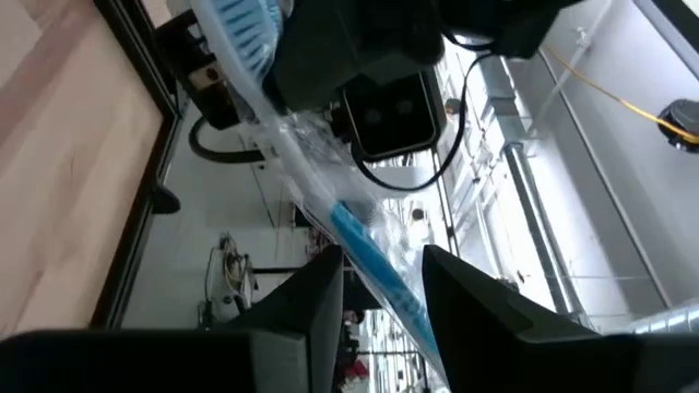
The camera's distance to the spot at pixel column 552, row 272 comes out to 3.18 metres.
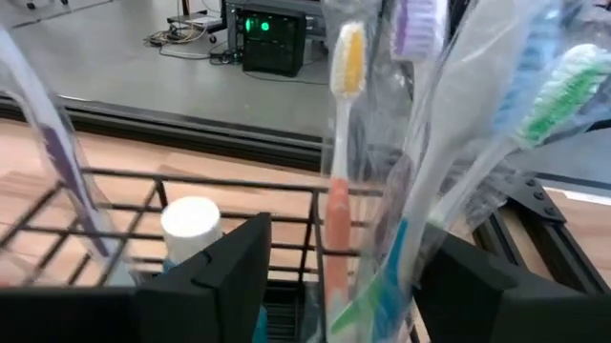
The camera's distance to the spot at pixel column 163, row 56 comes out to 2.76 metres.
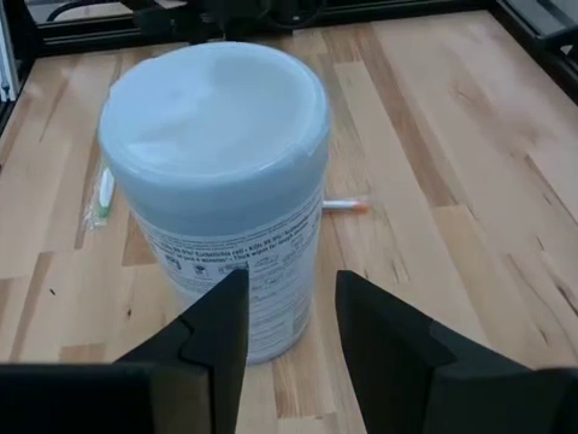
The camera's distance to the spot at pixel column 373, row 259 comes out to 0.37 metres.
